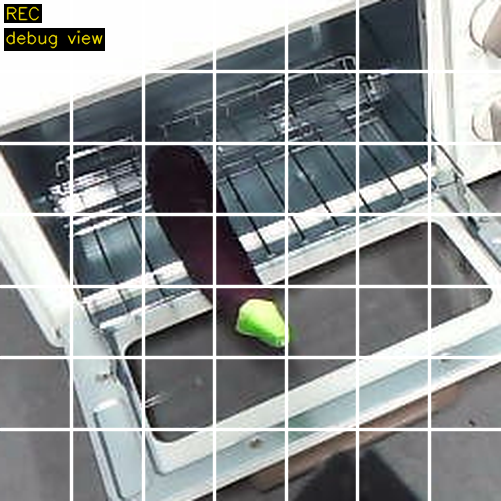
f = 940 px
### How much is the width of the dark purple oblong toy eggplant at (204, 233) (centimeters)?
~3.3 centimetres

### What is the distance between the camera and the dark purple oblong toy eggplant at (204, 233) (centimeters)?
~54.8 centimetres

